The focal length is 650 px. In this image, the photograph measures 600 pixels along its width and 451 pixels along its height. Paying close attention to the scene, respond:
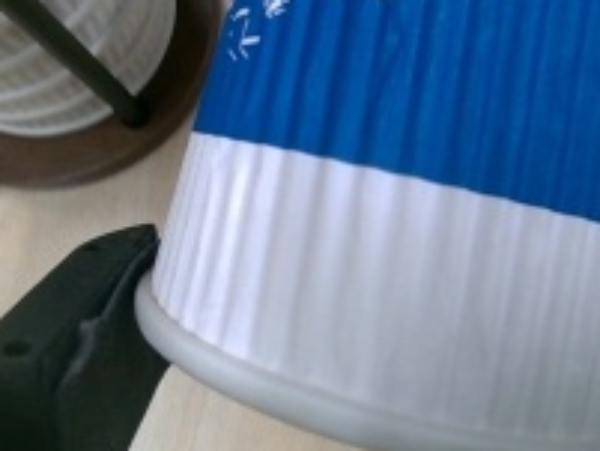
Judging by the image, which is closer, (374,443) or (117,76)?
(374,443)

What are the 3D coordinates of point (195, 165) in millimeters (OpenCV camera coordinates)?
(-11, -6, 68)

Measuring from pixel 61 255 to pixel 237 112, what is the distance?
155 mm

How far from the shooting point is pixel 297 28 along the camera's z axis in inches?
2.35

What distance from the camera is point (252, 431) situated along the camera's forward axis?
192mm

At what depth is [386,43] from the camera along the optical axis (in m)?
0.056

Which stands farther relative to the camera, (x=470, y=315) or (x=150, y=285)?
(x=150, y=285)

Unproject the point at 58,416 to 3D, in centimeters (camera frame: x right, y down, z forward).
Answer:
(-2.3, 1.8, 6.3)

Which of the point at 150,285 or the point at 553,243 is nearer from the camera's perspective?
the point at 553,243

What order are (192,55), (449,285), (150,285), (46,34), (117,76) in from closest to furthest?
(449,285) < (150,285) < (46,34) < (117,76) < (192,55)

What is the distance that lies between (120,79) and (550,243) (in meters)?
0.150

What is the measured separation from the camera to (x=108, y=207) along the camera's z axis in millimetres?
203

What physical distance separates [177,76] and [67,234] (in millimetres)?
59

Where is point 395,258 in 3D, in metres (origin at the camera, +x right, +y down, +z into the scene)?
(0.008, 0.003, 0.055)

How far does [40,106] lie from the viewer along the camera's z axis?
17.2cm

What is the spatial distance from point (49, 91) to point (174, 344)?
12.2 cm

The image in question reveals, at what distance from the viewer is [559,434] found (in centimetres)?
5.7

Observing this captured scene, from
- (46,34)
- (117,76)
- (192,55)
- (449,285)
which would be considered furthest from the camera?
(192,55)

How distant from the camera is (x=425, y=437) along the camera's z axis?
0.055 m

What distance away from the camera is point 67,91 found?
169mm

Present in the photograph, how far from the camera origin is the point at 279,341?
2.26 inches

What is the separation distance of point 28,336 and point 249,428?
137 millimetres
